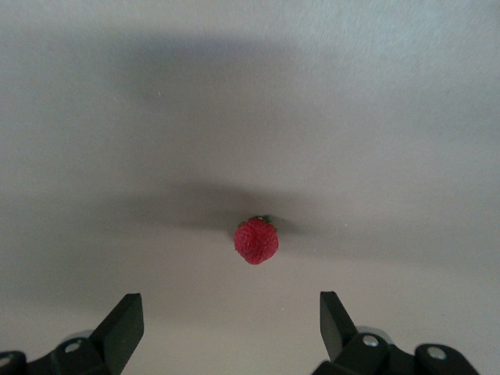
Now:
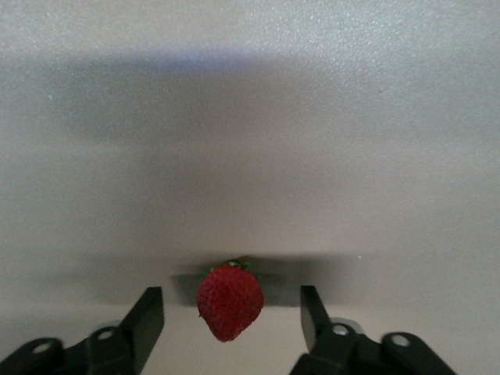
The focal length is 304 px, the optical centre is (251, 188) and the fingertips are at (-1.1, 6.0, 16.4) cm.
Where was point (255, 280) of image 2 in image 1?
[274, 230]
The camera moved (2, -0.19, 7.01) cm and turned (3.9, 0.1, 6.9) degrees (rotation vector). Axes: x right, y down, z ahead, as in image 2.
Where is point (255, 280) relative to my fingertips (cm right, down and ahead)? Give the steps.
Match in image 1: (274, 230)
Lens distortion: small
Without the rotation = (274, 230) rotated by (-3.9, -0.1, -6.9) degrees = (280, 248)
Parallax in y = 248 - 280 = -32 px
Pixels from centre = 248 - 188 = 60 px
Depth = (focal length * move down - pixels from centre * move ahead) / parallax = (304 * (-0.19) - 60 * 7.01) / (-32) = (-57.76 - 420.6) / (-32) = -478.36 / (-32) = 14.9 cm
Right of the camera = (x - centre x) * depth / focal length = (255 - 251) * 14.9 / 304 = 0.2 cm
Down from the camera = (y - centre y) * depth / focal length = (280 - 188) * 14.9 / 304 = 4.5 cm
Offset = (right, down, depth) - fingertips = (0.2, 4.5, 14.9) - (-1.1, 6.0, 16.4) = (1.3, -1.5, -1.5) cm
Between the fingers? maybe
